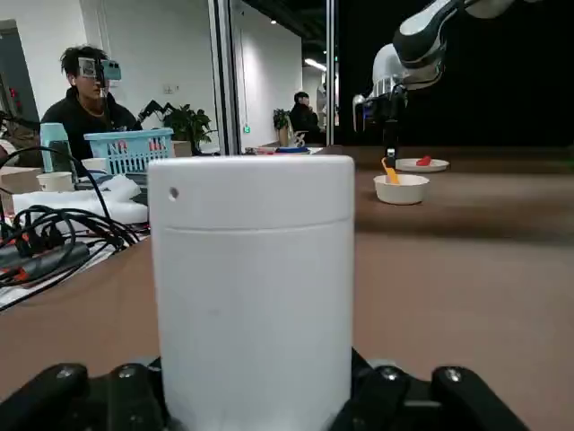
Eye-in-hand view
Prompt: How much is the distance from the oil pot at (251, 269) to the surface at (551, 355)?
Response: Looks like 32.4 cm.

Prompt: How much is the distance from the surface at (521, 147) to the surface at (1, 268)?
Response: Looks like 185.1 cm.

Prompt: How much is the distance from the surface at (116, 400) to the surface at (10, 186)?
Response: Looks like 89.8 cm.

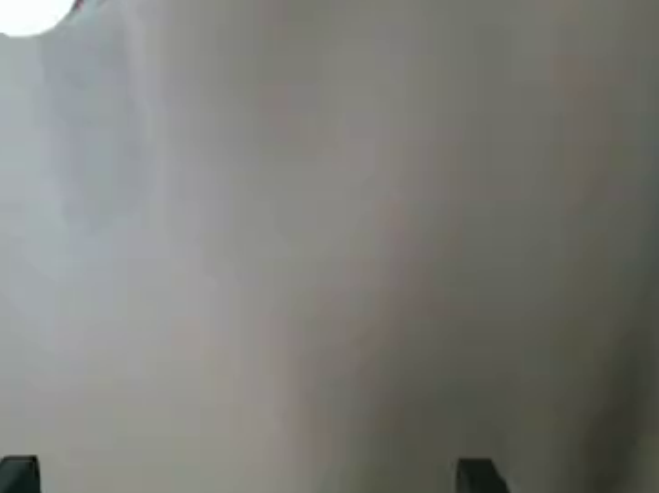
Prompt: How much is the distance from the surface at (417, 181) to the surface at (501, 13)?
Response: Looks like 14.4 cm.

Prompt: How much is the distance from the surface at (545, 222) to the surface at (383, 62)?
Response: Looks like 20.5 cm.

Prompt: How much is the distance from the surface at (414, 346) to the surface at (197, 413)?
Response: Looks like 20.2 cm.

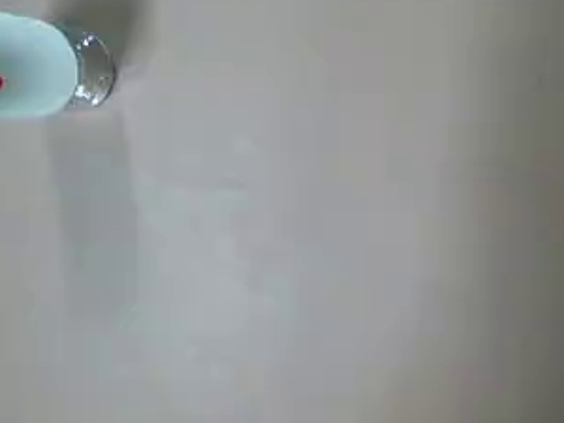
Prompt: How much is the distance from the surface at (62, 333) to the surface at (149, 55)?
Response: Looks like 23.0 cm.

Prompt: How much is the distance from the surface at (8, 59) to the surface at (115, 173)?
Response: Looks like 17.4 cm.

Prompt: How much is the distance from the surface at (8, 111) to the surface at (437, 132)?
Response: Looks like 28.5 cm.

